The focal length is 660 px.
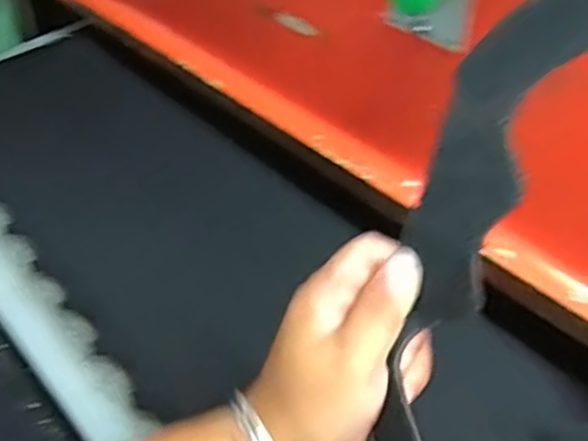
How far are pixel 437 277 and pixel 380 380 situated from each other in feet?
0.176

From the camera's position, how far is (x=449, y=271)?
307mm

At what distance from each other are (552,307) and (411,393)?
18.7 cm

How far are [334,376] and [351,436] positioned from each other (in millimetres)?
33

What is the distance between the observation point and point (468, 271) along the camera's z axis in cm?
30.2

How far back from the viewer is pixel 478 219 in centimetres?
29.4

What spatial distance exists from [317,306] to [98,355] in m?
0.274

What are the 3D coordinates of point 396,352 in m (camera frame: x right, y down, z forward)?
(0.047, 0.061, 0.314)

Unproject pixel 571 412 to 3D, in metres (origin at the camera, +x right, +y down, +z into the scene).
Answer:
(0.179, 0.125, 0.456)

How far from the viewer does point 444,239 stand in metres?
0.306

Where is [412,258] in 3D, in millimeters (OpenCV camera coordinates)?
(54, 18, 316)

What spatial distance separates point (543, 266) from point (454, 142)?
21.4cm

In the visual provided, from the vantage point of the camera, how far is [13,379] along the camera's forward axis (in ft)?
1.818

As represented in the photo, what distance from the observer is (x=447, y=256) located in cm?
30.6

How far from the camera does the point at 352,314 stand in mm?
318

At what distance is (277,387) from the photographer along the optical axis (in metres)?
0.314

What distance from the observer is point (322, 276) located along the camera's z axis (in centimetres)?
32.9
